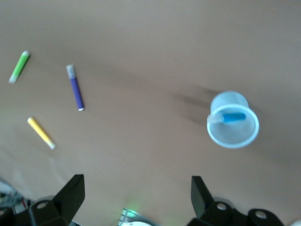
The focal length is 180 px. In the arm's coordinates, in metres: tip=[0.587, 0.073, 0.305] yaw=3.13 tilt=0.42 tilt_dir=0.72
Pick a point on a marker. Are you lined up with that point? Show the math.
Marker: pixel (233, 117)
Where the gripper would land: (186, 91)
Offset right in the picture ≈ 0.107 m
Offset up in the picture ≈ -0.034 m
Picture right, in the arm's axes = (cos(yaw), sin(yaw)) = (cos(3.13), sin(3.13)) = (-1.000, 0.012)
Picture up, in the arm's axes = (-sin(yaw), cos(yaw)) = (-0.012, -1.000)
Move = offset right · picture right + offset up · picture up = 0.107 · (-1.000, 0.012) + (-0.034) · (-0.012, -1.000) = (-0.107, 0.035) m
Target = tip + move = (0.587, 0.073) + (-0.107, 0.035) = (0.480, 0.108) m
Distance to move = √((-0.107)² + 0.035²) = 0.113 m
Lined up (within 0.02 m)? 0.113 ≥ 0.02, so no
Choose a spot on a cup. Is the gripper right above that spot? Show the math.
Cup: pixel (233, 136)
Where the gripper would land: (186, 91)
Offset right in the picture ≈ 0.113 m
Offset up in the picture ≈ -0.075 m
Picture right, in the arm's axes = (cos(yaw), sin(yaw)) = (cos(3.13), sin(3.13)) = (-1.000, 0.012)
Picture up, in the arm's axes = (-sin(yaw), cos(yaw)) = (-0.012, -1.000)
Move = offset right · picture right + offset up · picture up = 0.113 · (-1.000, 0.012) + (-0.075) · (-0.012, -1.000) = (-0.112, 0.076) m
Target = tip + move = (0.587, 0.073) + (-0.112, 0.076) = (0.475, 0.149) m
Distance to move = √((-0.112)² + 0.076²) = 0.135 m
Lined up (within 0.02 m)? 0.135 ≥ 0.02, so no
